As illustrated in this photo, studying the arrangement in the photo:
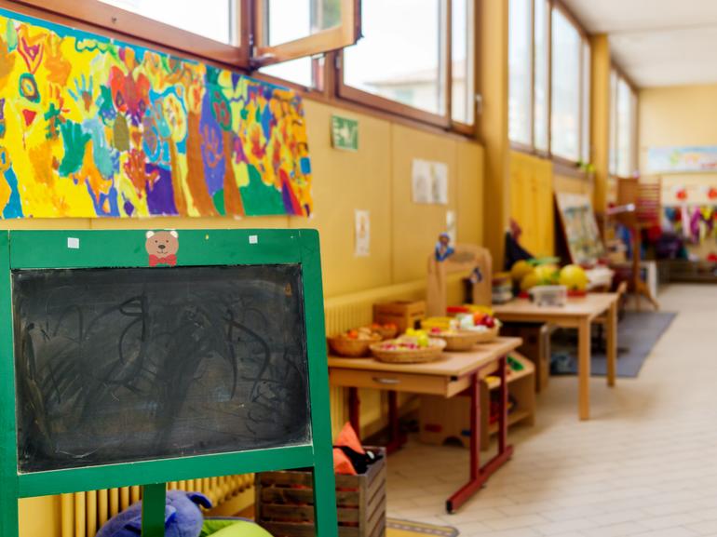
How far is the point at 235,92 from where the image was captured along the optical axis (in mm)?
3152

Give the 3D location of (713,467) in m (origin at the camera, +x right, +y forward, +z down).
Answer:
(1.68, 3.90, 0.94)

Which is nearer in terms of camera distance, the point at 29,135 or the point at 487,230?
the point at 29,135

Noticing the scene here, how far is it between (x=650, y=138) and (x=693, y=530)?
513 inches

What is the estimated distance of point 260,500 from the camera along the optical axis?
112 inches

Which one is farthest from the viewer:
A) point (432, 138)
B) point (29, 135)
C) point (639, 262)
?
point (639, 262)

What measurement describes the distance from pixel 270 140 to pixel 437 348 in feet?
3.61

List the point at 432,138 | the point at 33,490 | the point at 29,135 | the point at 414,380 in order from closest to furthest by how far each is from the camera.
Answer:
the point at 33,490 → the point at 29,135 → the point at 414,380 → the point at 432,138

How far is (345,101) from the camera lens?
13.9 feet

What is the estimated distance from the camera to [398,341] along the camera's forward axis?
141 inches

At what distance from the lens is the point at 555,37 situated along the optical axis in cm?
893

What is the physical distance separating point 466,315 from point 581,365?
1120 mm

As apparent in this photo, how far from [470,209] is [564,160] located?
3.80 metres

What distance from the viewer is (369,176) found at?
14.3 ft

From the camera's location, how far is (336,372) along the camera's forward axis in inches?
139

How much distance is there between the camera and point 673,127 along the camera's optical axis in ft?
48.4

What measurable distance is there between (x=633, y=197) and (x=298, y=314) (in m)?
10.8

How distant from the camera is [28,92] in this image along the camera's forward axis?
2260 millimetres

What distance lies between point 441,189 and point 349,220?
4.61 feet

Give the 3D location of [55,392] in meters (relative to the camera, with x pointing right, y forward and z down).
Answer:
(-0.65, 1.76, 0.26)

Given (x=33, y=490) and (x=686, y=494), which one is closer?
(x=33, y=490)

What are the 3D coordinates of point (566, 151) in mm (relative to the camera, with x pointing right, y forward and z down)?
(2470, 9789, -1392)
